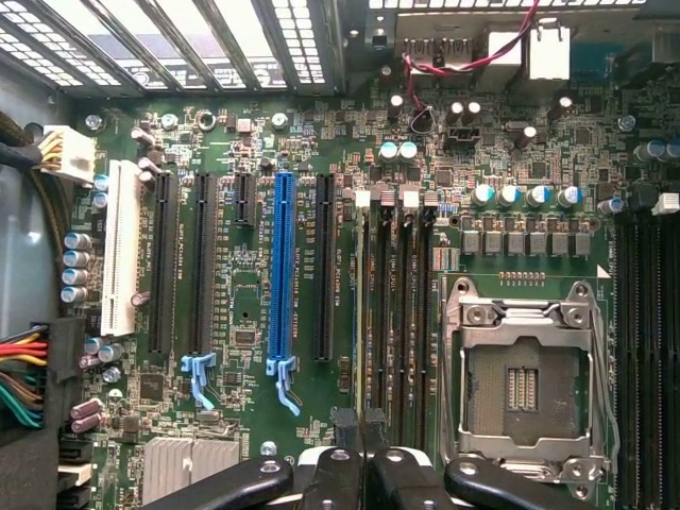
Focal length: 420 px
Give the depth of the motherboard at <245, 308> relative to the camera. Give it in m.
0.212 meters
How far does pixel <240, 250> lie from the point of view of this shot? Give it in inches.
8.4 inches
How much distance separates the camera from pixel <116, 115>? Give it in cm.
22.3 centimeters
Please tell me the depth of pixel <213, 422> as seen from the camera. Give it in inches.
8.3 inches
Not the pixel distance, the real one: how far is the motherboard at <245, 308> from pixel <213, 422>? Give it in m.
0.060 meters
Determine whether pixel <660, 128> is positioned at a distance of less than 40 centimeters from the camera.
yes
